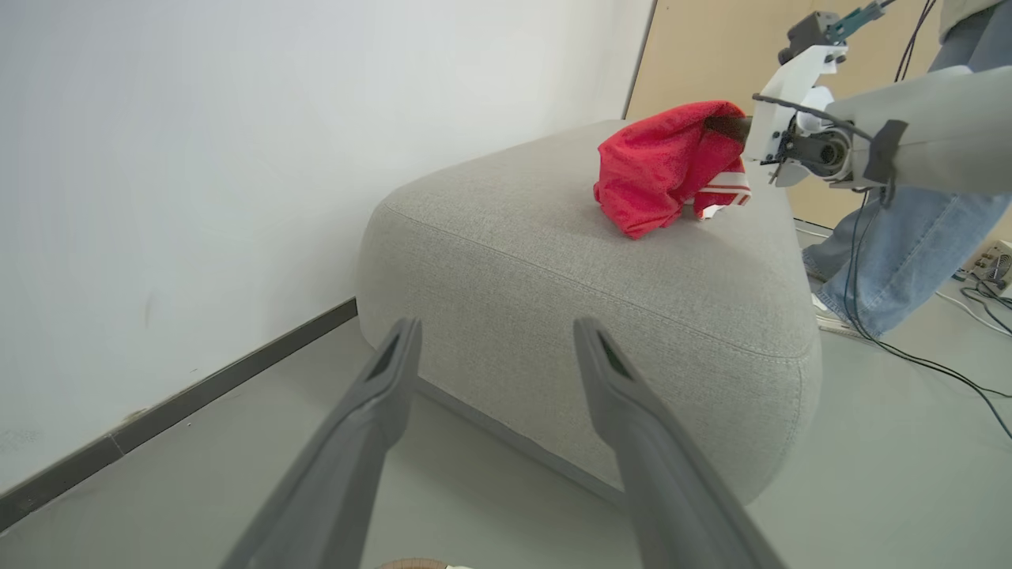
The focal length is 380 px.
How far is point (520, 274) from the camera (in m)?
0.41
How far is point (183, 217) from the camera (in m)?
0.48
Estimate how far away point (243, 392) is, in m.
0.63
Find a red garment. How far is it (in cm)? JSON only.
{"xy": [657, 166], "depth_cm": 39.9}
